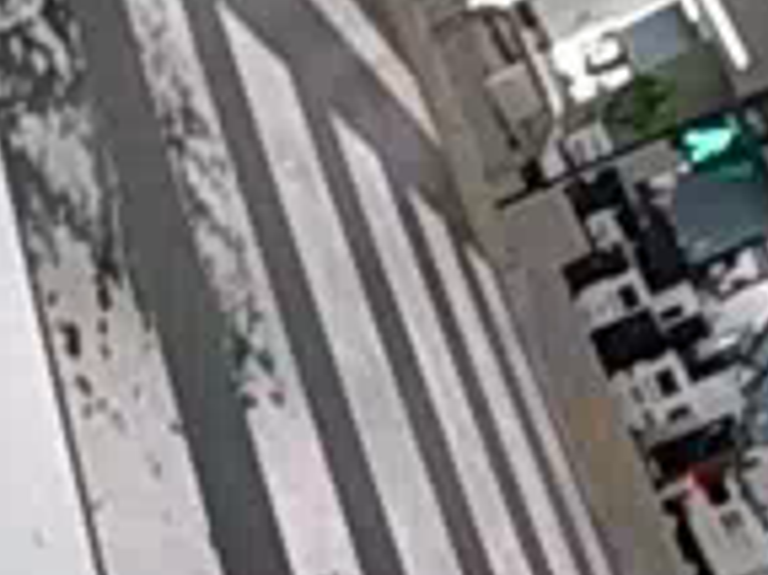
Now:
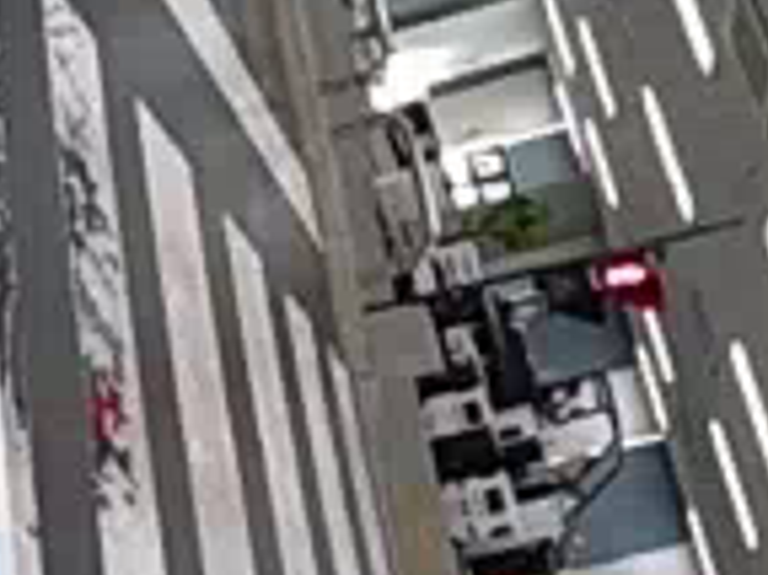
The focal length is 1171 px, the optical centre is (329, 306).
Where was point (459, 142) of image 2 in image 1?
[569, 34]
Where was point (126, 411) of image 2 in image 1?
[259, 310]
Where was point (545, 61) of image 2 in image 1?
out of view
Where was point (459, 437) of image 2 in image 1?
[619, 325]
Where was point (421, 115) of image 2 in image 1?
[526, 11]
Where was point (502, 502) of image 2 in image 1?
[675, 384]
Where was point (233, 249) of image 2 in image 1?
[350, 154]
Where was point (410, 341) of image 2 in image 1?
[552, 231]
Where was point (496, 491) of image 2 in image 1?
[668, 373]
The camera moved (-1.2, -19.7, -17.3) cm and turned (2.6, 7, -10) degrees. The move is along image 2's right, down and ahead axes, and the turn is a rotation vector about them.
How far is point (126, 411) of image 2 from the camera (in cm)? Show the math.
Match in image 1: (259, 310)
Lens distortion: small
With the camera's turn undone = (259, 310) rotated by (-2.6, -7, 10) degrees = (110, 338)
Shift in y = 338 − 411 = -73 px
Pixels from centre = 338 − 306 = 32 px
Depth = (focal length × move down − pixels from centre × move ahead) / shift = (1171 × (-19.7) − 32 × (-17.3)) / (-73) = (-23068.7 − (-553.6)) / (-73) = -22515.1 / (-73) = 308.4 cm
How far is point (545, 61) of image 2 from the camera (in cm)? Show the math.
Match in image 1: out of view, so can't triangulate
Depth ≈ 837.4 cm
